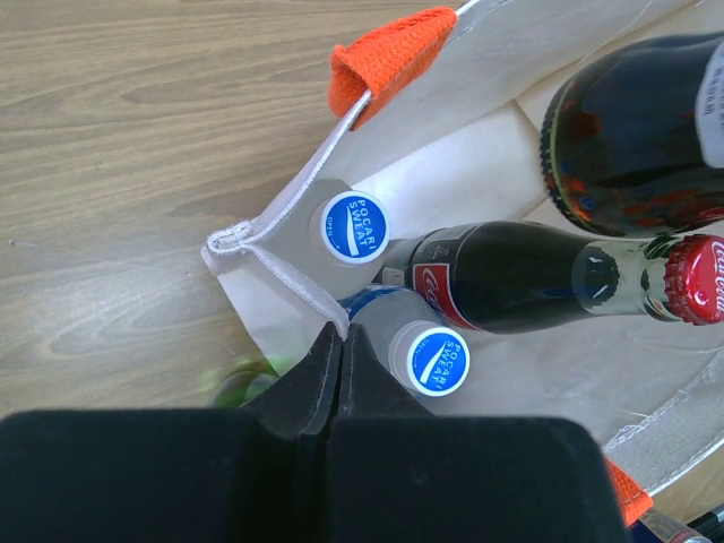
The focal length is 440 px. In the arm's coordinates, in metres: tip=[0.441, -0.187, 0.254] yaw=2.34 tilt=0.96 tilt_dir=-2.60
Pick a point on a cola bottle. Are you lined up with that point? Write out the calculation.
Cola bottle: at (501, 277)
Going straight down, the gripper lands at: (275, 312)
Gap right in the picture ≈ 0.082 m
Gap up in the picture ≈ 0.021 m
Picture right, in the arm's axes = (cos(yaw), sin(yaw)) = (cos(2.34), sin(2.34)) = (-0.696, 0.718)
Picture up, in the arm's axes = (-sin(yaw), cos(yaw)) = (-0.718, -0.696)
Move = gap right · picture right + gap up · picture up = 0.082 · (-0.696, 0.718) + 0.021 · (-0.718, -0.696) = (-0.072, 0.044) m
Target = tip + move = (0.441, -0.187) + (-0.072, 0.044) = (0.369, -0.143) m
Distance to move = √((-0.072)² + 0.044²) = 0.084 m
Lined up (within 0.02 m)? 0.084 ≥ 0.02, so no
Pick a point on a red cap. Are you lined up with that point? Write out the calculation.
Red cap: at (695, 266)
Going straight down, the gripper lands at: (275, 312)
Gap right in the picture ≈ 0.092 m
Gap up in the picture ≈ 0.021 m
Picture right, in the arm's axes = (cos(yaw), sin(yaw)) = (cos(2.34), sin(2.34)) = (-0.696, 0.718)
Picture up, in the arm's axes = (-sin(yaw), cos(yaw)) = (-0.718, -0.696)
Move = gap right · picture right + gap up · picture up = 0.092 · (-0.696, 0.718) + 0.021 · (-0.718, -0.696) = (-0.079, 0.051) m
Target = tip + move = (0.441, -0.187) + (-0.079, 0.051) = (0.362, -0.136) m
Distance to move = √((-0.079)² + 0.051²) = 0.094 m
Lined up (within 0.02 m)? 0.094 ≥ 0.02, so no
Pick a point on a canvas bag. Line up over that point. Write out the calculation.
Canvas bag: at (444, 147)
Going straight down, the gripper lands at: (275, 312)
Gap right in the picture ≈ 0.155 m
Gap up in the picture ≈ 0.152 m
Picture right, in the arm's axes = (cos(yaw), sin(yaw)) = (cos(2.34), sin(2.34)) = (-0.696, 0.718)
Picture up, in the arm's axes = (-sin(yaw), cos(yaw)) = (-0.718, -0.696)
Move = gap right · picture right + gap up · picture up = 0.155 · (-0.696, 0.718) + 0.152 · (-0.718, -0.696) = (-0.217, 0.005) m
Target = tip + move = (0.441, -0.187) + (-0.217, 0.005) = (0.224, -0.182) m
Distance to move = √((-0.217)² + 0.005²) = 0.217 m
Lined up already (within 0.02 m)? 0.217 ≥ 0.02, so no
